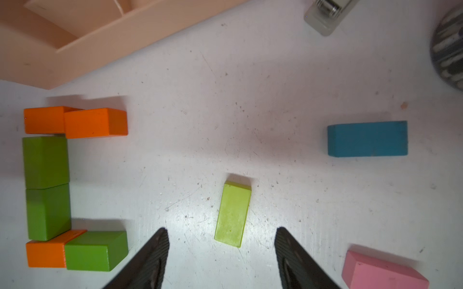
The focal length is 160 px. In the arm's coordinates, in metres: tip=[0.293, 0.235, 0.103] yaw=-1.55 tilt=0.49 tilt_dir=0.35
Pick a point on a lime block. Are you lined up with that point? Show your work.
Lime block: at (233, 215)
Where the gripper would land: (237, 195)
Error right in the image: about -0.004 m
Error up in the image: about -0.021 m
Image right, in the arm's axes = (cos(yaw), sin(yaw)) = (cos(-1.55), sin(-1.55)) = (0.021, -1.000)
Image up, in the arm's axes = (-sin(yaw), cos(yaw)) = (1.000, 0.021)
Move = error right * image right + error up * image up = -0.004 * (0.021, -1.000) + (-0.021) * (1.000, 0.021) = (-0.021, 0.004) m
Target = tip + move = (0.293, 0.235) + (-0.021, 0.004) = (0.272, 0.239) m
Length of the move = sqrt((-0.021)^2 + 0.004^2) = 0.021 m
Lined up (within 0.02 m)? 0.021 >= 0.02, so no
